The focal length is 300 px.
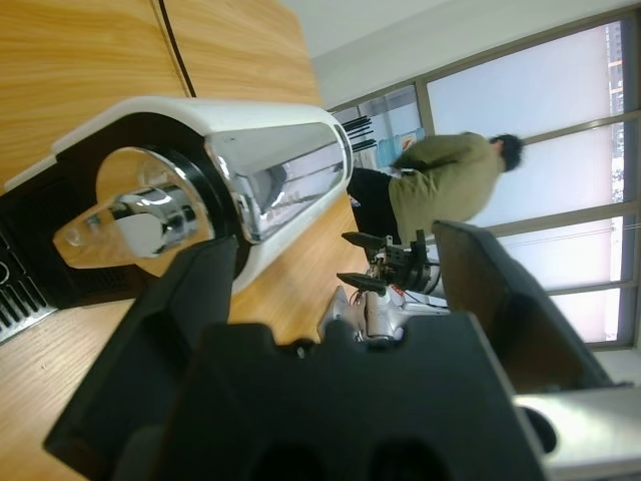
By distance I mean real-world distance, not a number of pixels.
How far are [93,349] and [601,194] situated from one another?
3390 millimetres

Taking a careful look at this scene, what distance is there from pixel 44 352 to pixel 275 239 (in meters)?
0.21

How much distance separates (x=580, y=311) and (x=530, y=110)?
2.04 m

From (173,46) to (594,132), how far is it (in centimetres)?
304.8

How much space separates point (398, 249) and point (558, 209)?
286.9 centimetres

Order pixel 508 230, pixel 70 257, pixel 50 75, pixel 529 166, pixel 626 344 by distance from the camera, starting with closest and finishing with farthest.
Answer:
pixel 70 257, pixel 50 75, pixel 529 166, pixel 508 230, pixel 626 344

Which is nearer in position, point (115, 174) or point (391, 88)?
point (115, 174)

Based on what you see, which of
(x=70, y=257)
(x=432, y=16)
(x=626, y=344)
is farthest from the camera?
(x=626, y=344)

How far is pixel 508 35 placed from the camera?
2064 mm

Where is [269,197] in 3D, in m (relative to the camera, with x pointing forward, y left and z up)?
(0.151, 0.029, 0.031)

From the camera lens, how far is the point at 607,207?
2489mm

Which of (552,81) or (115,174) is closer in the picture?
(115,174)

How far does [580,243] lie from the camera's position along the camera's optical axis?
2673mm

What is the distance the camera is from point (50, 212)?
178 millimetres

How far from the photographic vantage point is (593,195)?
247.4 cm

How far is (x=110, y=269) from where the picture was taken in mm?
184

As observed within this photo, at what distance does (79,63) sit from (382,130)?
8.634ft

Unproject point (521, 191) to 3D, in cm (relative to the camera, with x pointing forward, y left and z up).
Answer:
(259.8, -169.9, 59.4)

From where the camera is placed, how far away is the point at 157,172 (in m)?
0.13

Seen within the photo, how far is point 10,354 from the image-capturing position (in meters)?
0.20

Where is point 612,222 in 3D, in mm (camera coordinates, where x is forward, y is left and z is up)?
(2531, -2471, 319)

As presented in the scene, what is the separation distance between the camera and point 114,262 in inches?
5.16
